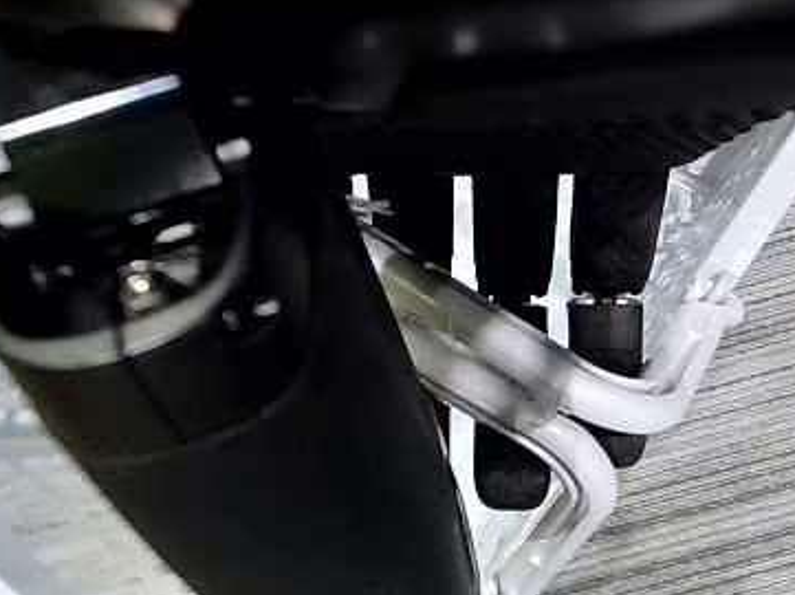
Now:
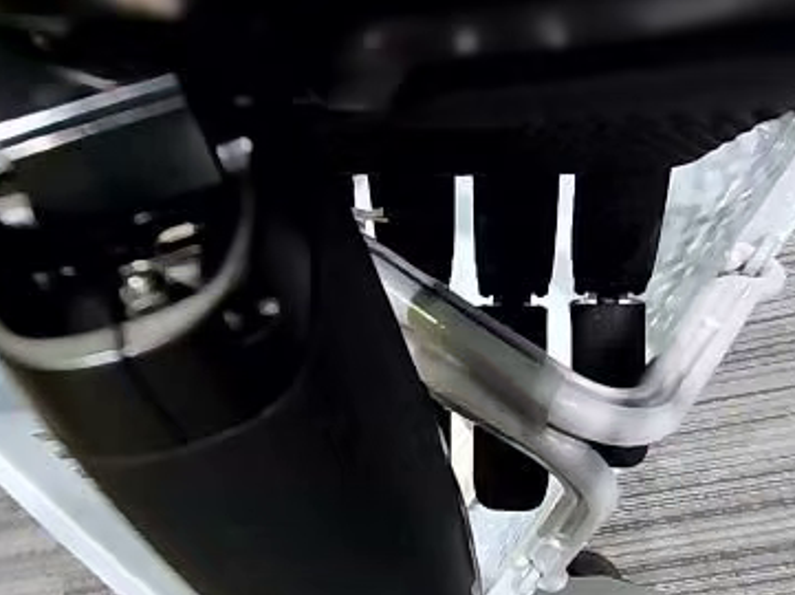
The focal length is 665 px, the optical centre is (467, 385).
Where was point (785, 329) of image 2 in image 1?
hidden
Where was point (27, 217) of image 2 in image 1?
on the gripper
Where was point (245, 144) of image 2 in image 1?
on the gripper
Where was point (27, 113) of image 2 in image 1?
on the gripper
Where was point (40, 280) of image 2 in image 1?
on the gripper
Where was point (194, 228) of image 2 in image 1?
on the gripper
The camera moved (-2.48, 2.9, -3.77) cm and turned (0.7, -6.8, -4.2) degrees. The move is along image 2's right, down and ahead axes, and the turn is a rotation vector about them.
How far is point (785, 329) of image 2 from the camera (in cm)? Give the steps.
Match in image 1: hidden, so can't triangulate
Depth by eye ≈ 61.0 cm
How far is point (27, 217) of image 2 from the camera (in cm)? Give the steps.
Match in image 1: it moves with the camera, so can't triangulate
Depth by eye ≈ 5.2 cm
